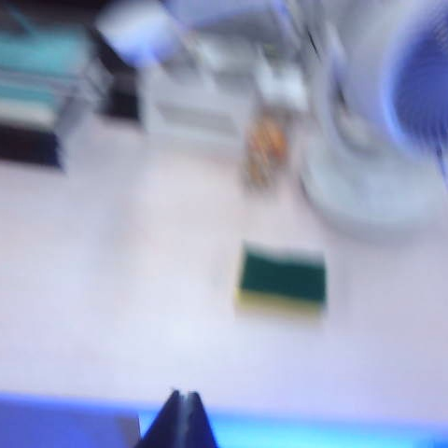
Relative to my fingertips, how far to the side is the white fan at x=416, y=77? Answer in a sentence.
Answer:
I need to move sideways to line up with the white fan at x=416, y=77, and the move is 19.8 centimeters to the right.
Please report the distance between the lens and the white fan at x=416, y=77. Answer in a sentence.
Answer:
In camera coordinates, the white fan at x=416, y=77 has a depth of 43.1 centimeters.
